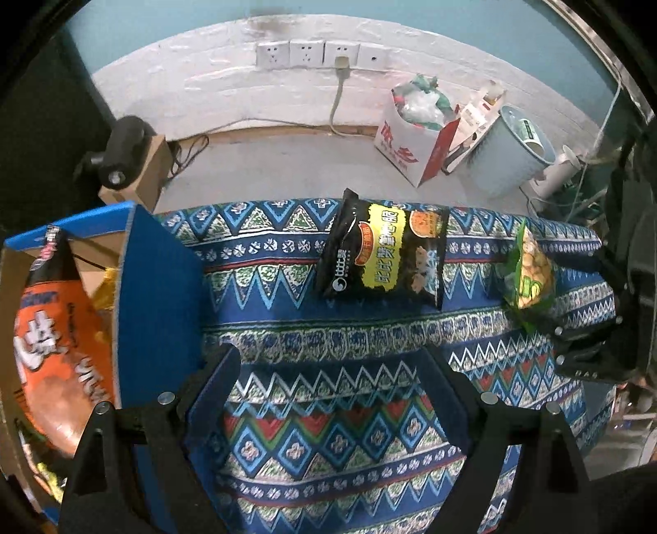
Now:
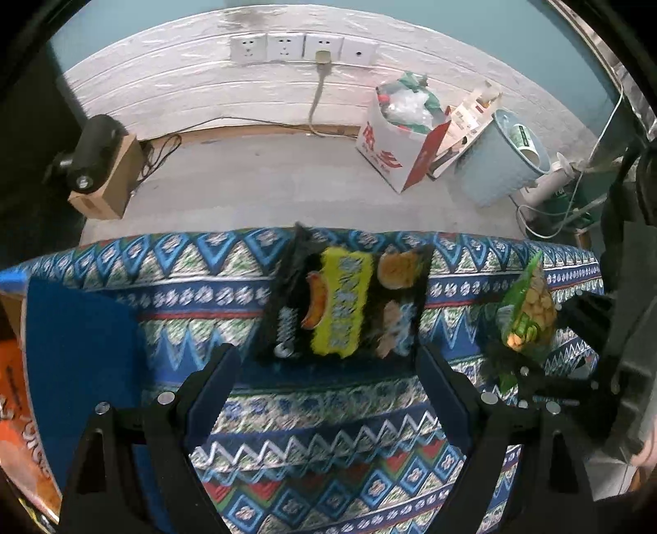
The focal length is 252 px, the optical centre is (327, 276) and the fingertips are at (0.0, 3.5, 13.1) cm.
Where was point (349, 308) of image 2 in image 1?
[390, 249]
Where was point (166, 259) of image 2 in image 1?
[235, 219]
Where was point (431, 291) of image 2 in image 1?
[450, 248]
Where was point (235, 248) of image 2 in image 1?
[296, 210]
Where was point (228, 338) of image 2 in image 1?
[291, 280]
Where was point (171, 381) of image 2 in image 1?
[236, 321]
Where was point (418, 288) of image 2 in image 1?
[440, 241]
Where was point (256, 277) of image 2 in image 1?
[314, 232]
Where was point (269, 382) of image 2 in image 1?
[325, 317]
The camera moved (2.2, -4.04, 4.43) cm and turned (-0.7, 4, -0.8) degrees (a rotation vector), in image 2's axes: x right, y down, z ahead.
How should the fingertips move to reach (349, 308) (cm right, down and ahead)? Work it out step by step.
Match in image 1: (390, 249)
Lens distortion: small
With the camera's turn undone = (390, 249) rotated by (0.7, -4, 0.8) degrees = (372, 247)
Disparity in y = 247 - 308 = -61 px
Pixels from centre = 247 - 276 = -29 px
Depth = (focal length * move down - pixels from centre * move ahead) / disparity = (252 * (-4.04) - (-29) * 4.43) / (-61) = (-1018.08 - (-128.47)) / (-61) = -889.61 / (-61) = 14.6 cm
Right of the camera = (x - centre x) * depth / focal length = (349 - 327) * 14.6 / 252 = 1.3 cm
Down from the camera = (y - centre y) * depth / focal length = (308 - 276) * 14.6 / 252 = 1.9 cm
From the fingertips = (right, down, depth) - fingertips = (1.3, 1.9, 14.6) - (0.0, 3.5, 13.1) = (1.3, -1.6, 1.5) cm
If I closed now, would that point be between the fingertips? no
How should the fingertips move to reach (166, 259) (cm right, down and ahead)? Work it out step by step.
Match in image 1: (235, 219)
Lens distortion: too large to triangulate
Estimated depth ≈ 15.3 cm
Right of the camera ≈ -11.4 cm
Down from the camera ≈ -1.2 cm
From the fingertips = (right, down, depth) - fingertips = (-11.4, -1.2, 15.3) - (0.0, 3.5, 13.1) = (-11.4, -4.7, 2.2) cm
If I closed now, would that point be between the fingertips? no
